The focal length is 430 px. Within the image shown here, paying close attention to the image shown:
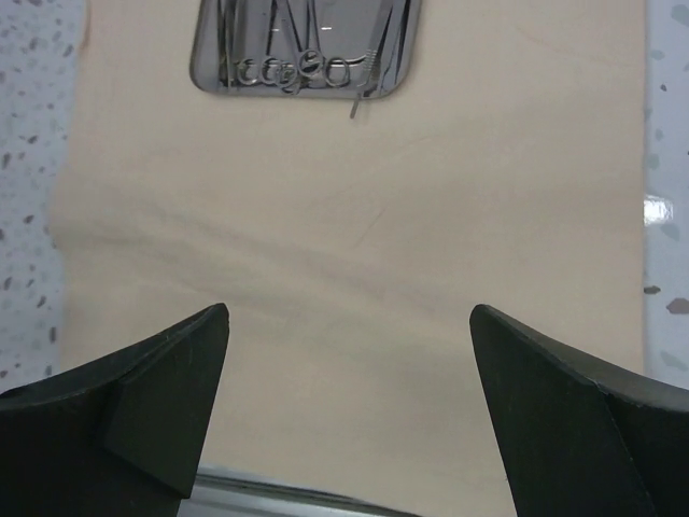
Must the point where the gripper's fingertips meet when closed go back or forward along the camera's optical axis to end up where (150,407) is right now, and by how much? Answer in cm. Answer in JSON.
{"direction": "back", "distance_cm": 5.7}

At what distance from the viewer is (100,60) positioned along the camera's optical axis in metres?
0.520

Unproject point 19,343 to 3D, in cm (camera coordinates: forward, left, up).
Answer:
(54.7, 43.6, -10.2)

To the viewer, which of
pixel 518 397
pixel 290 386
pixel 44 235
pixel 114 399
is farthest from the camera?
pixel 44 235

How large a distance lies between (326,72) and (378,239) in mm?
169

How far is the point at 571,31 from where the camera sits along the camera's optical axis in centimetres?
33.0

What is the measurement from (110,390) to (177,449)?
0.037 metres

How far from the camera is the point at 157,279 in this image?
1.533 ft

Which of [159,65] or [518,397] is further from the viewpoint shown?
[159,65]

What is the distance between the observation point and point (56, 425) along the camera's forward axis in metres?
0.063

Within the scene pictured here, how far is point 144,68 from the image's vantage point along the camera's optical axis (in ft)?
1.614

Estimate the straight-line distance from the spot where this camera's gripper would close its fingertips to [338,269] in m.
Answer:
0.242

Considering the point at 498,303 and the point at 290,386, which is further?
the point at 290,386

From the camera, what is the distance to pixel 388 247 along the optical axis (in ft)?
1.229

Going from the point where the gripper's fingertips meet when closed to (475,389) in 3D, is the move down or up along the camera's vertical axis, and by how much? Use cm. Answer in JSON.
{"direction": "down", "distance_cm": 8.3}

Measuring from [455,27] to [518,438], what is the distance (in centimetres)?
36.0

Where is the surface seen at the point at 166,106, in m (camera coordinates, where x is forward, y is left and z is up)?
(0.476, 0.212, 0.180)

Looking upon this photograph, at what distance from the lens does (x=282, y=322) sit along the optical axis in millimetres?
408

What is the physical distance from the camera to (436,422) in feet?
1.152

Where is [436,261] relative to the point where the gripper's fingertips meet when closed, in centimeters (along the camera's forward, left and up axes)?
(20.9, -7.2, 2.1)

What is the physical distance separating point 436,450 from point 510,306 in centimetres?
13.4

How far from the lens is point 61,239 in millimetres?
528

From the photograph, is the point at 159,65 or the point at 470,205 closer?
the point at 470,205

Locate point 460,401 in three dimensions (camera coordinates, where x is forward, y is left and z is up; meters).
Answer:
(0.345, -0.087, -0.111)

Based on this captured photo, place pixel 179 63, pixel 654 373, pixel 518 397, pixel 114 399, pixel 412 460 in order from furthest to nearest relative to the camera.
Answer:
1. pixel 179 63
2. pixel 412 460
3. pixel 654 373
4. pixel 518 397
5. pixel 114 399

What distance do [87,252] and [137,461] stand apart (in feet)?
1.675

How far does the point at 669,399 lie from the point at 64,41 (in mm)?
716
